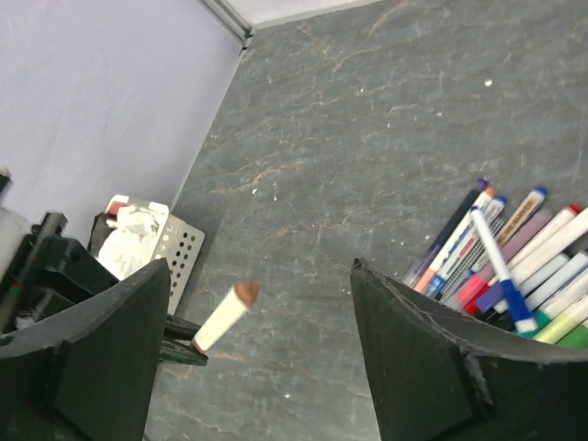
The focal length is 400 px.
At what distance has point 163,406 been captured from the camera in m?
0.540

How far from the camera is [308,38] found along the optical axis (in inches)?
25.66

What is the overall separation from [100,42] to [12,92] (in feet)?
0.532

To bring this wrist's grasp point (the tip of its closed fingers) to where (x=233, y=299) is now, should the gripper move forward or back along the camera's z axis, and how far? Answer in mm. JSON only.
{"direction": "forward", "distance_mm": 40}

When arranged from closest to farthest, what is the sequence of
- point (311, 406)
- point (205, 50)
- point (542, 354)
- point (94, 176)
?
1. point (542, 354)
2. point (311, 406)
3. point (94, 176)
4. point (205, 50)

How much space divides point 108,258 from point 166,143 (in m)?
0.266

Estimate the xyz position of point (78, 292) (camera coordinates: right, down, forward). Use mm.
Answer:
(-119, 40, 209)

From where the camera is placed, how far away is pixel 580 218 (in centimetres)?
32.9

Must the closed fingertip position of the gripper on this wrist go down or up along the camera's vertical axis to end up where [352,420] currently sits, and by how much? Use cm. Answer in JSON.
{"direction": "down", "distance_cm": 17.5}

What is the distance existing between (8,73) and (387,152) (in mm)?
551

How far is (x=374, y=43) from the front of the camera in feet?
1.825

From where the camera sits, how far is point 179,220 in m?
0.572

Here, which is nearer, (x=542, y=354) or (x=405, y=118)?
(x=542, y=354)

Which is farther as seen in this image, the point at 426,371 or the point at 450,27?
the point at 450,27

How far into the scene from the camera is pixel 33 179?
0.601 meters

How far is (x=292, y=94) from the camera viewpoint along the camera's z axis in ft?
2.037

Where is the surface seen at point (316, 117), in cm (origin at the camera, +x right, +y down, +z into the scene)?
(3.1, -14.7, 57.0)

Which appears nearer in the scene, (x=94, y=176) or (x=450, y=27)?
(x=450, y=27)

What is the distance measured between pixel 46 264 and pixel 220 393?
352mm

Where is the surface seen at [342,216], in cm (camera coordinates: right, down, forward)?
(5.6, -0.5, 48.0)

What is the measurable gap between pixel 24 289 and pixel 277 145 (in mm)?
452

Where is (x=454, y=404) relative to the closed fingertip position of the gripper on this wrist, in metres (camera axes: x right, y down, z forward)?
(0.041, 0.015, -0.078)

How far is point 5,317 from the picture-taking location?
0.578 feet

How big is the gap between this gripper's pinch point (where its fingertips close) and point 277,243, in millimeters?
377

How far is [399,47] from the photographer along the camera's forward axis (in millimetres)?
526

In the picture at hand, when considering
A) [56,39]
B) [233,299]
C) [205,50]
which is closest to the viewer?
[233,299]

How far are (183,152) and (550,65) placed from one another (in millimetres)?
612
